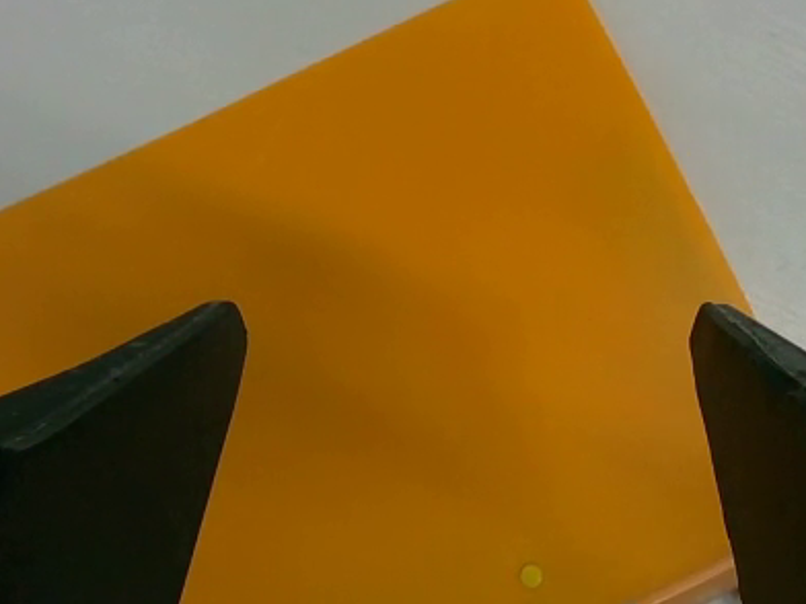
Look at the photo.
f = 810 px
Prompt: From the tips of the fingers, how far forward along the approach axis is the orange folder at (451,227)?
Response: 11.1 cm

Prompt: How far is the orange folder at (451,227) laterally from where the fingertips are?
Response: 1.0 cm left

